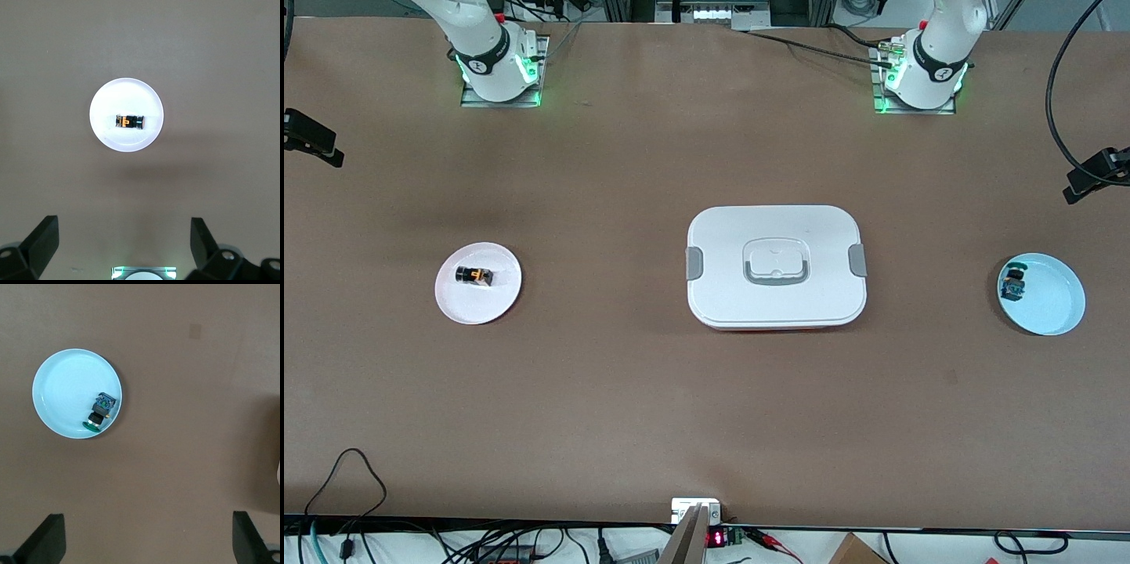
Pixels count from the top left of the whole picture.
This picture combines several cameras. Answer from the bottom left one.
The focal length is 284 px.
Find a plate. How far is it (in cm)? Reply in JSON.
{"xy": [63, 388], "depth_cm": 59.2}
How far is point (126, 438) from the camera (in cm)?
60.6
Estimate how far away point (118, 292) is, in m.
0.570
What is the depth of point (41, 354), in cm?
58.8
